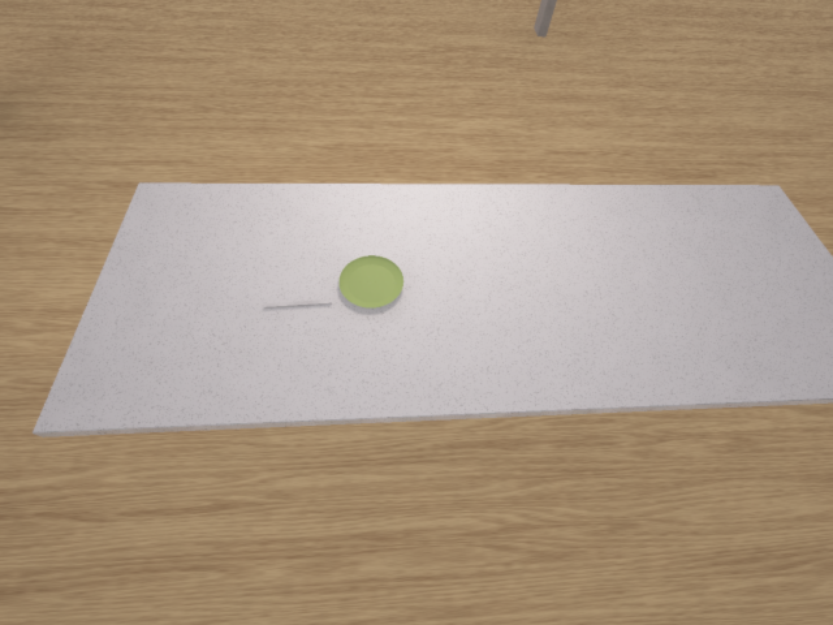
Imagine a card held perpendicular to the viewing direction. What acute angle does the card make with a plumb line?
Around 58 deg
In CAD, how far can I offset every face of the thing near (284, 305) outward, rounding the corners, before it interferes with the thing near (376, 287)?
Around 2.5 cm
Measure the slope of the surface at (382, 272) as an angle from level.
Around 2 deg
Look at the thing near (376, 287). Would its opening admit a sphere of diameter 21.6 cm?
No
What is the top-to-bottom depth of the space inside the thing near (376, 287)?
Around 1.0 cm
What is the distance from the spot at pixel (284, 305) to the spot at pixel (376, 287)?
Around 20.2 cm
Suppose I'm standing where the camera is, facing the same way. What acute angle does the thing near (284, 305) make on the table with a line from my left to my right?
Around 6 deg
